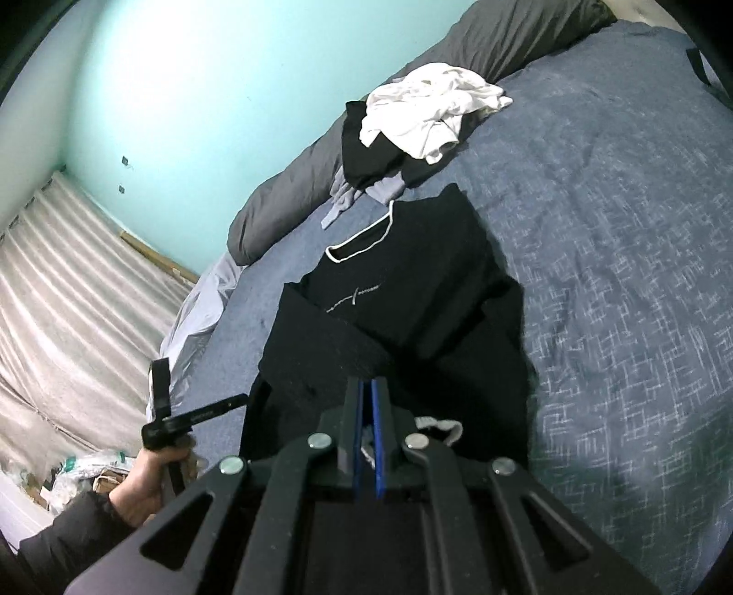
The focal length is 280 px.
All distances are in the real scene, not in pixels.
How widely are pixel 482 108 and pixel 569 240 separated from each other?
0.450 meters

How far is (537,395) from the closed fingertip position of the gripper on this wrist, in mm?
129

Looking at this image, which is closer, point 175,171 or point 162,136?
point 162,136

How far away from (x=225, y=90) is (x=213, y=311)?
3.636ft

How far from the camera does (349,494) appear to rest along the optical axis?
2.61 inches

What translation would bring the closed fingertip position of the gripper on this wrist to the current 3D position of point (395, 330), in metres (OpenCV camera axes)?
(0.029, -0.019, 0.162)

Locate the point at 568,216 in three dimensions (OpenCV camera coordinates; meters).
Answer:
(0.196, -0.094, 0.208)

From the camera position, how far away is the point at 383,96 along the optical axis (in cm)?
53.1

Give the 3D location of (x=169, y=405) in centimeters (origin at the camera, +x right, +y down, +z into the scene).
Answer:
(-26.2, 12.2, 29.4)

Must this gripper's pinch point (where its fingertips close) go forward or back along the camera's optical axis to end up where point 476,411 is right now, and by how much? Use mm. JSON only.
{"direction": "forward", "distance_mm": 56}

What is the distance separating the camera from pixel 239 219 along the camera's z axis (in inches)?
46.66

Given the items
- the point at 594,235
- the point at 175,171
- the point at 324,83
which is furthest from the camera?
the point at 175,171

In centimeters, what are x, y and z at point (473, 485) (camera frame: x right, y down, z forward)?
(3.0, 4.8, 6.3)

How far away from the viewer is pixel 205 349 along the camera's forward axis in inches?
44.40

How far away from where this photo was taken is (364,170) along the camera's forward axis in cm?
63.2

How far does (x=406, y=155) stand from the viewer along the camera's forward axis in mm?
556

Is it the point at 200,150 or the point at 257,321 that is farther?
the point at 200,150

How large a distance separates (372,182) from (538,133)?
0.422 meters

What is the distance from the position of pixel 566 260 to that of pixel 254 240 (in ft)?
3.950

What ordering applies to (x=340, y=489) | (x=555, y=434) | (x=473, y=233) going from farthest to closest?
(x=473, y=233), (x=555, y=434), (x=340, y=489)

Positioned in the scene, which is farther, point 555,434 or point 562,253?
point 562,253

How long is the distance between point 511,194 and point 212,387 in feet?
2.764

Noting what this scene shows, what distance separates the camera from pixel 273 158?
3.810 feet

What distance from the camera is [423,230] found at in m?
0.343

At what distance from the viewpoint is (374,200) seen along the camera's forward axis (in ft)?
2.005

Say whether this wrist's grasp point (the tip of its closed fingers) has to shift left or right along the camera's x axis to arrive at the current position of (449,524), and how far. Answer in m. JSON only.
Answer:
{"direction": "right", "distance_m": 0.017}

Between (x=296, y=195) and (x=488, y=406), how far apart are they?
3.179 feet
